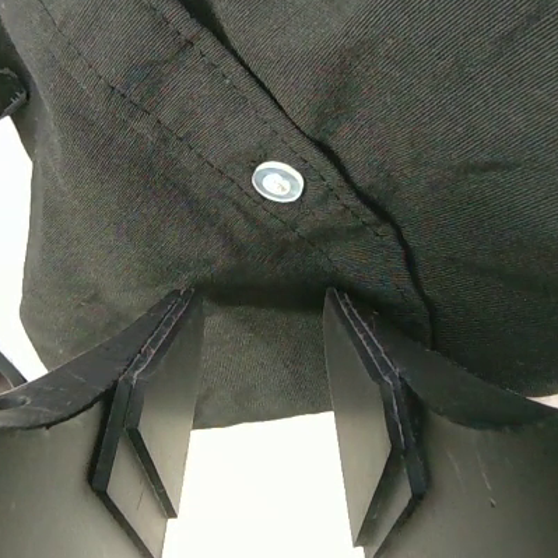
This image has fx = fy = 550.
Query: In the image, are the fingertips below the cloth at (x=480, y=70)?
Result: Yes.
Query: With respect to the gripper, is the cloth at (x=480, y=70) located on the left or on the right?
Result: To bring the tool in line with the cloth at (x=480, y=70), nudge it right.
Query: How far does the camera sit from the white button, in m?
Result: The white button has a depth from the camera of 0.127 metres.
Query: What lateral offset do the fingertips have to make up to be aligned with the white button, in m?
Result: For the fingers to line up with the white button, the hand should shift 0.006 metres to the right.
